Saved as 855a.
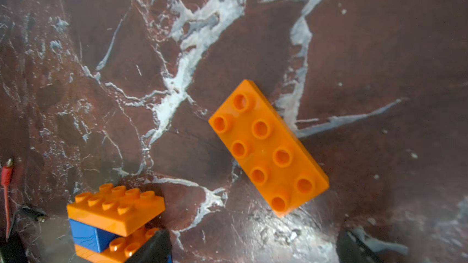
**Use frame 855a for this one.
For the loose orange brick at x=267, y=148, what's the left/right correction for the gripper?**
right: 0.7 centimeters

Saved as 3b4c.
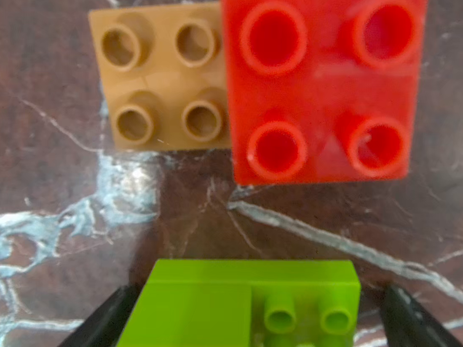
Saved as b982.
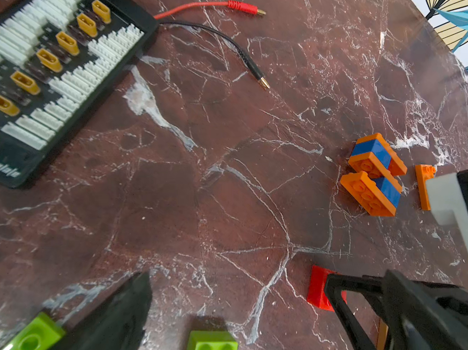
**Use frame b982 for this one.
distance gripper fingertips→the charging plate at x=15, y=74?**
around 17.7 centimeters

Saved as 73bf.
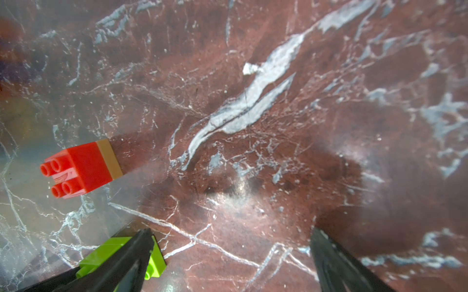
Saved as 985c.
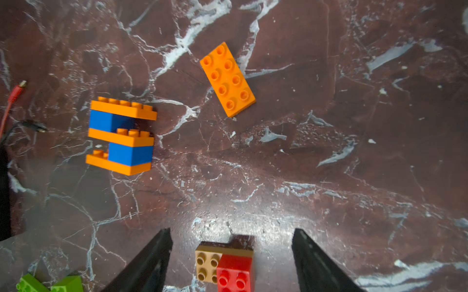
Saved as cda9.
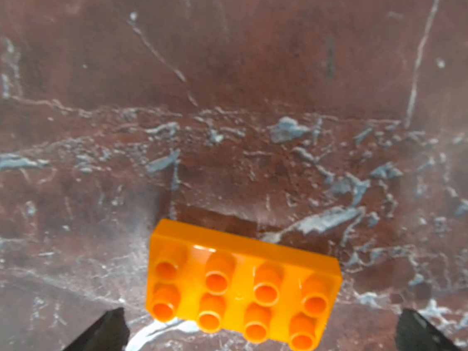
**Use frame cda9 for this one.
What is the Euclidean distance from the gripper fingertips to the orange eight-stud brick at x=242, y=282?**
around 1.6 centimeters

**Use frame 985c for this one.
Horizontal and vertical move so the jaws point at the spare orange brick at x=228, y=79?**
left: 0.4 centimeters and up: 6.8 centimeters

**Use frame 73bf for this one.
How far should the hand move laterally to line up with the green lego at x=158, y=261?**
left: 6.5 centimeters

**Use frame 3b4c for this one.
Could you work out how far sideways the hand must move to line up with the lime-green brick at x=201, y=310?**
left: 1.6 centimeters

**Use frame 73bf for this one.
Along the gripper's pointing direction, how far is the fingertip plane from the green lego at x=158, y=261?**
around 2.5 centimeters

